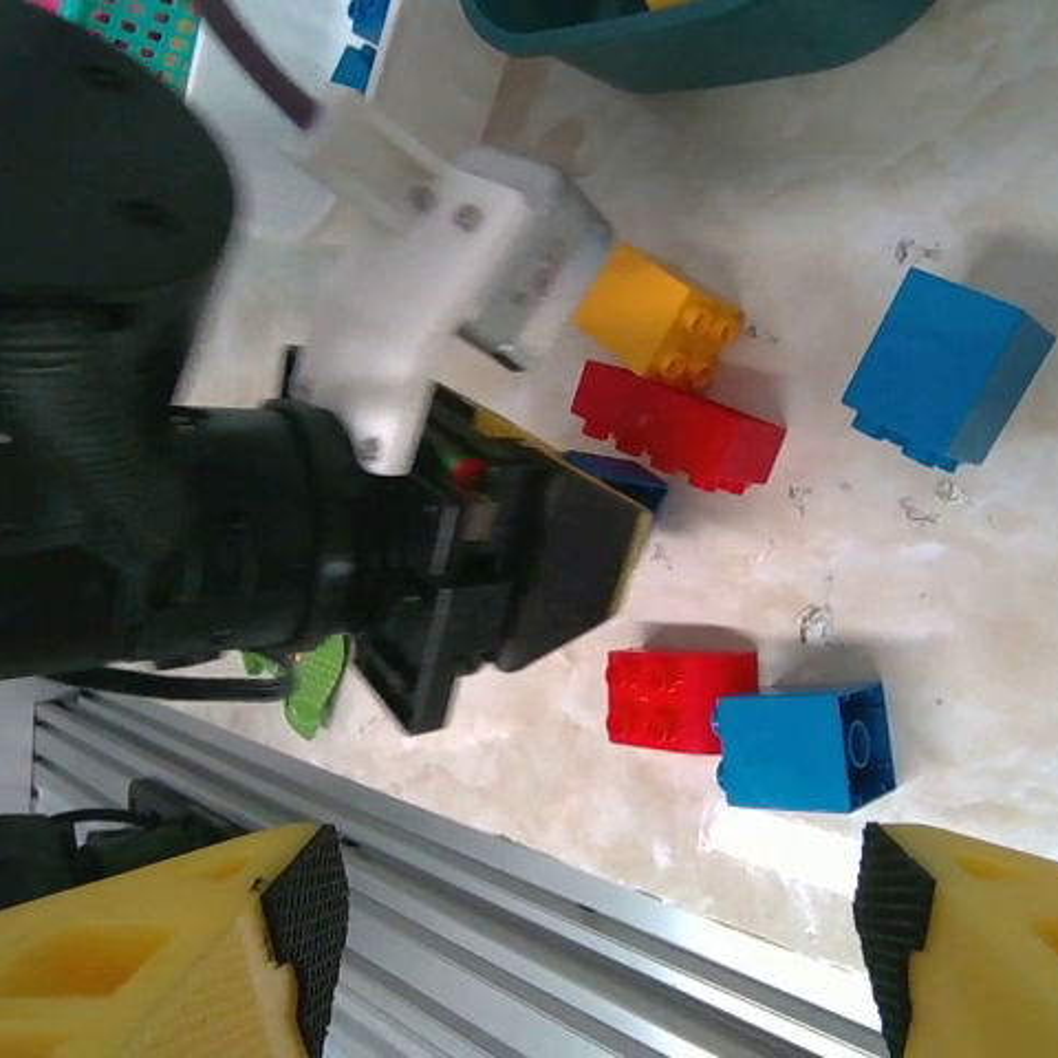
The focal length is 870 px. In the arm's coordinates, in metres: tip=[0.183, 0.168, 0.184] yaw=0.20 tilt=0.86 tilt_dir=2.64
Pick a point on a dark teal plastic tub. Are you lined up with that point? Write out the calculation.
Dark teal plastic tub: at (702, 42)
Spot straight below the gripper: (1045, 702)
Error right in the image ~ -0.069 m
Error up in the image ~ 0.183 m
Image right, in the arm's axes = (cos(yaw), sin(yaw)) = (cos(0.20), sin(0.20)) = (0.980, 0.199)
Image up, in the arm's axes = (-sin(yaw), cos(yaw)) = (-0.199, 0.980)
Move = error right * image right + error up * image up = -0.069 * (0.980, 0.199) + 0.183 * (-0.199, 0.980) = (-0.104, 0.166) m
Goal = tip + move = (0.183, 0.168) + (-0.104, 0.166) = (0.079, 0.334) m
Length of the move = sqrt((-0.104)**2 + 0.166**2) = 0.196 m
Lined up (within 0.02 m)? 0.196 >= 0.02, so no
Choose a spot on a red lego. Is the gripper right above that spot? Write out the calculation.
Red lego: at (721, 446)
Spot straight below the gripper: (1045, 702)
Error right in the image ~ -0.077 m
Error up in the image ~ 0.072 m
Image right, in the arm's axes = (cos(yaw), sin(yaw)) = (cos(0.20), sin(0.20)) = (0.980, 0.199)
Image up, in the arm's axes = (-sin(yaw), cos(yaw)) = (-0.199, 0.980)
Move = error right * image right + error up * image up = -0.077 * (0.980, 0.199) + 0.072 * (-0.199, 0.980) = (-0.090, 0.055) m
Goal = tip + move = (0.183, 0.168) + (-0.090, 0.055) = (0.093, 0.223) m
Length of the move = sqrt((-0.090)**2 + 0.055**2) = 0.105 m
Lined up (within 0.02 m)? 0.105 >= 0.02, so no
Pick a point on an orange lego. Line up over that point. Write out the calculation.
Orange lego: at (668, 329)
Spot straight below the gripper: (1045, 702)
Error right in the image ~ -0.095 m
Error up in the image ~ 0.110 m
Image right, in the arm's axes = (cos(yaw), sin(yaw)) = (cos(0.20), sin(0.20)) = (0.980, 0.199)
Image up, in the arm's axes = (-sin(yaw), cos(yaw)) = (-0.199, 0.980)
Move = error right * image right + error up * image up = -0.095 * (0.980, 0.199) + 0.110 * (-0.199, 0.980) = (-0.115, 0.089) m
Goal = tip + move = (0.183, 0.168) + (-0.115, 0.089) = (0.068, 0.257) m
Length of the move = sqrt((-0.115)**2 + 0.089**2) = 0.145 m
Lined up before moving (within 0.02 m)? 0.145 >= 0.02, so no
